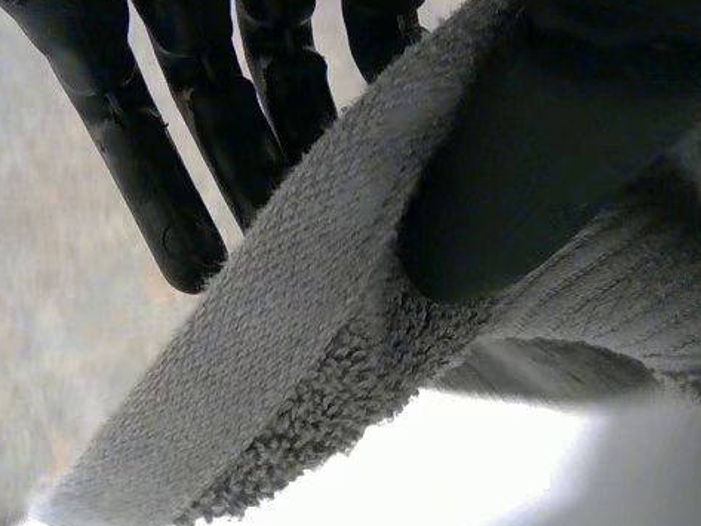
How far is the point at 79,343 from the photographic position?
580 millimetres

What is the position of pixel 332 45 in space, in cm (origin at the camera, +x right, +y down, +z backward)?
(-1.8, -22.6, -61.0)

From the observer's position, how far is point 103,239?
57.9cm

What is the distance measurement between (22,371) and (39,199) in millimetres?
170

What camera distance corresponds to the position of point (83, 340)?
581 millimetres

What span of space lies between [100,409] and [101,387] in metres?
0.023

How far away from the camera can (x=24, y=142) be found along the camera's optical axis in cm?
56.0

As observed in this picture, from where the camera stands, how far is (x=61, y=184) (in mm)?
568

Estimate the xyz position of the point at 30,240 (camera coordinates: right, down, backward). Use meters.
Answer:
(-0.310, -0.021, -0.566)

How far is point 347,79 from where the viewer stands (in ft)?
2.019

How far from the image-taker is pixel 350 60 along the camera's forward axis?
2.015 ft

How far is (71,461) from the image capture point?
585 millimetres

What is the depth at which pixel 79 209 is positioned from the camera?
0.573m

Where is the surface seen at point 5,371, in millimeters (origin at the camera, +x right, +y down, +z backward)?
(-338, 106, -569)
